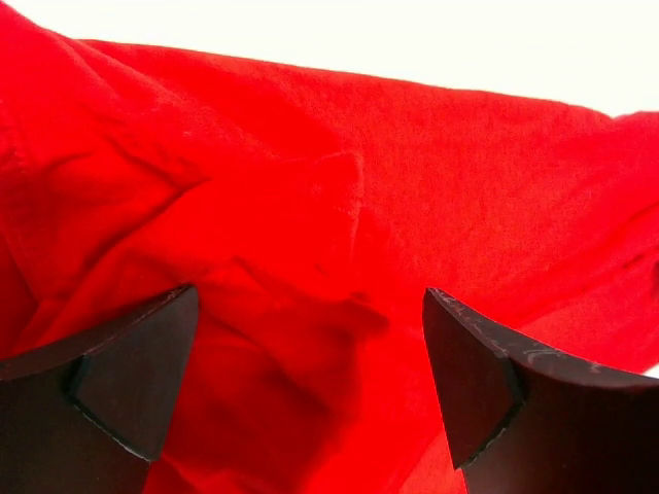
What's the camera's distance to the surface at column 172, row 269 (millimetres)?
It's about 144 millimetres away.
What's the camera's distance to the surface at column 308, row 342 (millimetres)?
It's about 173 millimetres away.
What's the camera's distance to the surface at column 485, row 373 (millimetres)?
It's about 90 millimetres away.
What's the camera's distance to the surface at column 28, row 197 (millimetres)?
It's about 123 millimetres away.
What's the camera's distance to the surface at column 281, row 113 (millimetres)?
It's about 159 millimetres away.
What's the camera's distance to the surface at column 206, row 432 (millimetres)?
It's about 154 millimetres away.
